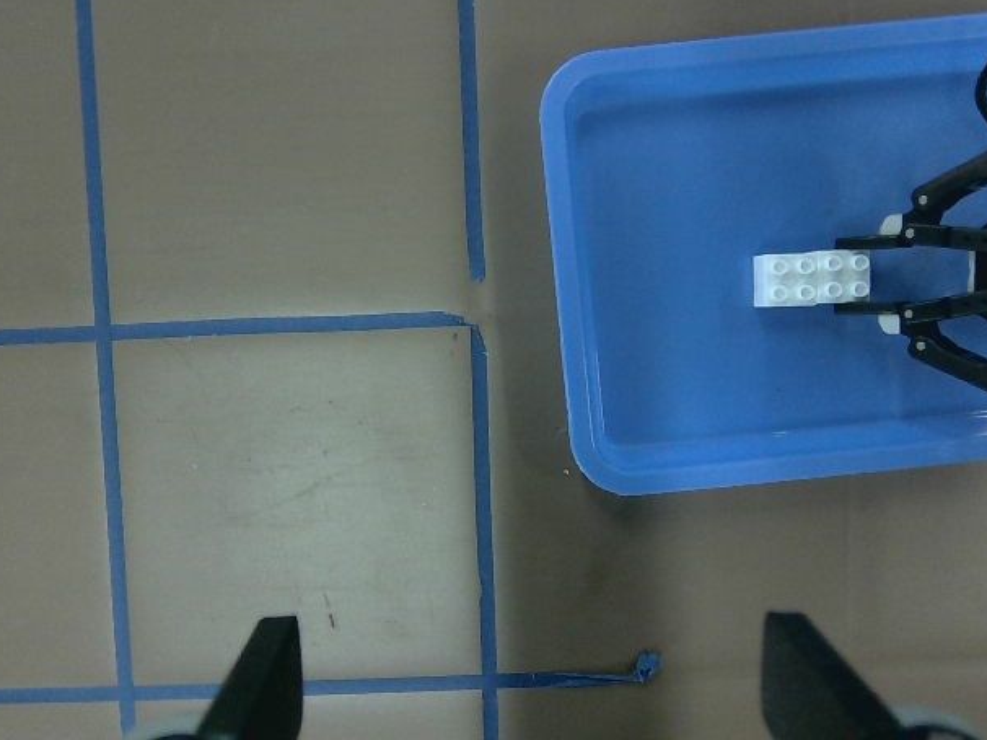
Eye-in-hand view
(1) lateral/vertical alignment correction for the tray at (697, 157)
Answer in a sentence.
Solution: Go 12.5 cm to the right and 14.4 cm up.
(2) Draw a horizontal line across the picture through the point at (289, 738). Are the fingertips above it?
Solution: Yes.
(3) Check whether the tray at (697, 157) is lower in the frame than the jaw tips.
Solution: No.
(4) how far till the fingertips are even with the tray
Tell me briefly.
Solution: 33.7 cm.
